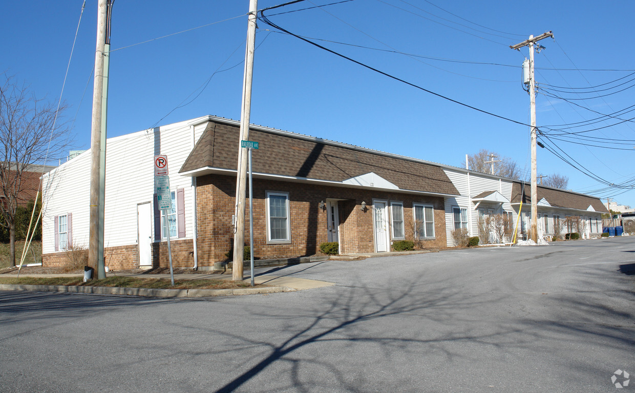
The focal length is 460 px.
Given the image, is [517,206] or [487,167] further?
[487,167]

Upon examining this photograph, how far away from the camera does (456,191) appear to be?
2686 cm

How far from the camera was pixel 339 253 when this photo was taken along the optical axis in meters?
20.5

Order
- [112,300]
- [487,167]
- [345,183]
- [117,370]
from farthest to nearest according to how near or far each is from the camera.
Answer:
[487,167] → [345,183] → [112,300] → [117,370]

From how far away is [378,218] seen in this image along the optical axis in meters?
22.1

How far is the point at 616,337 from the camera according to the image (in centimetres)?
596

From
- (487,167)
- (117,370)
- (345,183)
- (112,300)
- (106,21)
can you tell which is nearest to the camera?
(117,370)

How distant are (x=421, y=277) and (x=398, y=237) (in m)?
10.5

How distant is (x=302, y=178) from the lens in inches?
676

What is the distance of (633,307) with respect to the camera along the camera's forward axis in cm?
771

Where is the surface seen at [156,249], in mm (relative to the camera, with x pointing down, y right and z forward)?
(1942, -5928, 17000)

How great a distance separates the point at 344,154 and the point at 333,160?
3.57 ft

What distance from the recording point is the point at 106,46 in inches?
564

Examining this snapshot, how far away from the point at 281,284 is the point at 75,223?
47.0 ft

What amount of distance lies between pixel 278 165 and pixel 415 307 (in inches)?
362

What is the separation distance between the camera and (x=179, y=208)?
1614cm

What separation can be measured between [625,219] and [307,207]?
6305 centimetres

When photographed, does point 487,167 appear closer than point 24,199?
No

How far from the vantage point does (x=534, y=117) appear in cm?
2591

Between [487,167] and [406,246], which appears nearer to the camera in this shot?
[406,246]

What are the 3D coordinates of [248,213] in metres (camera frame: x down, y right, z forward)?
(0.59, -2.37, 15.75)

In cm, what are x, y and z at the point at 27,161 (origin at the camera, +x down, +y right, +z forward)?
(-167, -1369, 2180)

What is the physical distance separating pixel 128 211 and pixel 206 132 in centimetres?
596
